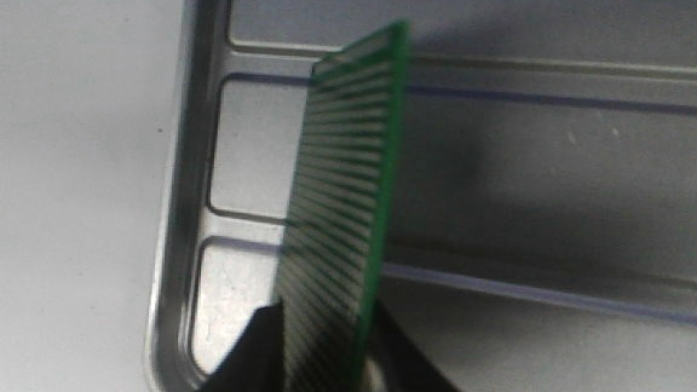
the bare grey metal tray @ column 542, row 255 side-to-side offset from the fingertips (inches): right by 2.0
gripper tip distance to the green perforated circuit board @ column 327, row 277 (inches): 0.6
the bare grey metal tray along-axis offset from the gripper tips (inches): 1.1
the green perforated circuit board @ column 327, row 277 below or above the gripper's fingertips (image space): above
